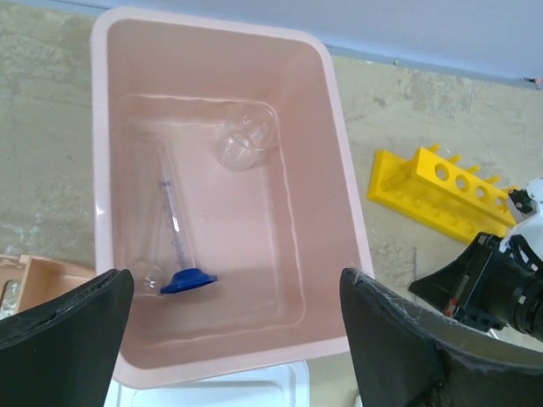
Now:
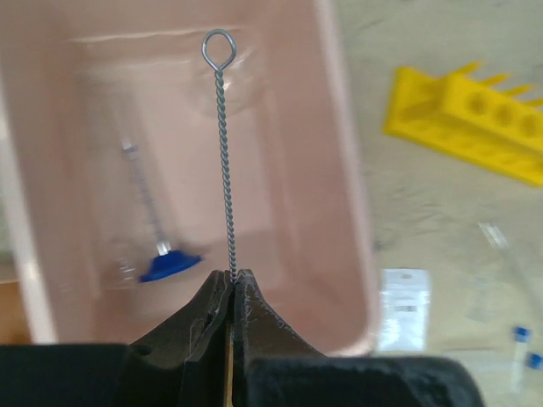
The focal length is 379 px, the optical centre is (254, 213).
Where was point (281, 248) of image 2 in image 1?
[283, 282]
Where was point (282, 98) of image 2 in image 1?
[292, 152]
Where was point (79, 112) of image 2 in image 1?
[128, 150]
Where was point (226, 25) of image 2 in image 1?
[251, 99]
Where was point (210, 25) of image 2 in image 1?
[240, 98]
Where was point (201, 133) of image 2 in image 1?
[222, 179]
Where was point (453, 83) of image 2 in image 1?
[423, 155]
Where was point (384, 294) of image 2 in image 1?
hidden
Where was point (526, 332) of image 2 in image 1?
hidden
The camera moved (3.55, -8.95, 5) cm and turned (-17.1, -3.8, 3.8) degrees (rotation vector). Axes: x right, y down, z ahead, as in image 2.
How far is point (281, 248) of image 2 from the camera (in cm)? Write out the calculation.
Match in image 1: (283, 282)
Lens distortion: small
With the camera's turn undone = (283, 282) rotated by (17.1, 3.8, -3.8) degrees = (309, 165)
Parallax in y = 165 - 248 = -83 px
Pixels from centre = 165 - 213 = -48 px
Depth = (focal length × move down - pixels from centre × move ahead) / parallax = (379 × (-8.95) - (-48) × 5) / (-83) = (-3392.05 - (-240)) / (-83) = -3152.05 / (-83) = 38.0 cm
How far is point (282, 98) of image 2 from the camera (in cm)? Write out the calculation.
Match in image 1: (292, 152)
Lens distortion: small
With the camera's turn undone = (292, 152) rotated by (17.1, 3.8, -3.8) degrees = (314, 21)
Parallax in y = 21 - 98 = -77 px
Pixels from centre = 21 - 213 = -192 px
Depth = (focal length × move down - pixels from centre × move ahead) / parallax = (379 × (-8.95) - (-192) × 5) / (-77) = (-3392.05 - (-960)) / (-77) = -2432.05 / (-77) = 31.6 cm
